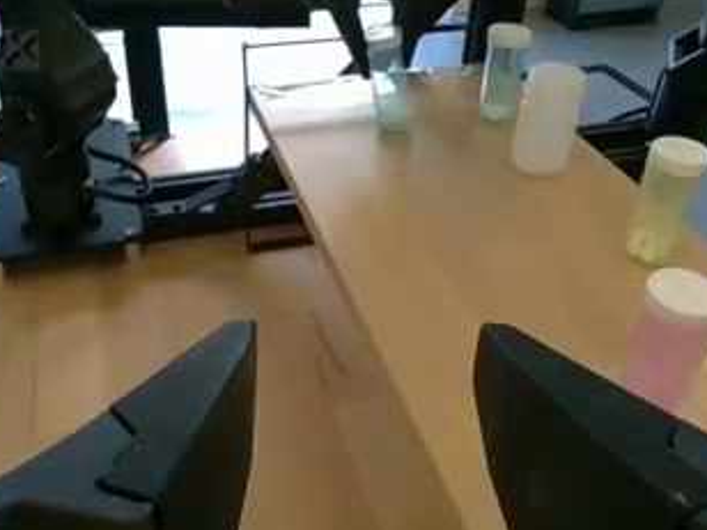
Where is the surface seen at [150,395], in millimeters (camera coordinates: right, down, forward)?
(-22, 14, 78)

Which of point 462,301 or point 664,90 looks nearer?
point 462,301

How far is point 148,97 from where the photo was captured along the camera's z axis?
62.25 inches

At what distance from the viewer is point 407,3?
0.424 metres

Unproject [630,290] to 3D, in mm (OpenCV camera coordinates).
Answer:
(133, 12, 370)

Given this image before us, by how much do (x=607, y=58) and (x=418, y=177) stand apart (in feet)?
10.478

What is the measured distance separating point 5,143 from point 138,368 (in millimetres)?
195

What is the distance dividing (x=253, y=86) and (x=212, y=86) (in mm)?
1934

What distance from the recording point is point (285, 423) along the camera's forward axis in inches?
18.86

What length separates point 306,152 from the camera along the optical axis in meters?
0.459

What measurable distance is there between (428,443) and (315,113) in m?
0.281

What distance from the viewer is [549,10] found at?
3.721 m

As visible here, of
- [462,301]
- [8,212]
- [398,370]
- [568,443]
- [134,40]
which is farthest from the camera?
[134,40]

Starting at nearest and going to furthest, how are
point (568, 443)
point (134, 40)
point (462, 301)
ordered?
point (568, 443) < point (462, 301) < point (134, 40)

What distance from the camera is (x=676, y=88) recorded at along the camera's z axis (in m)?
0.741

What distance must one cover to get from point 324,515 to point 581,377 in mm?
366

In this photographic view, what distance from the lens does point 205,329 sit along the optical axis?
543 millimetres

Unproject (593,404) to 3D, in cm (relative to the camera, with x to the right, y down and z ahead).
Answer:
(2.5, 1.4, 8.0)

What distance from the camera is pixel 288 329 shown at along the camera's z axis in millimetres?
548

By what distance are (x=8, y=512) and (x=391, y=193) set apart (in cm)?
39.8

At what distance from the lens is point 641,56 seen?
132.29 inches

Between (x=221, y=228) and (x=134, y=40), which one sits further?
(x=134, y=40)
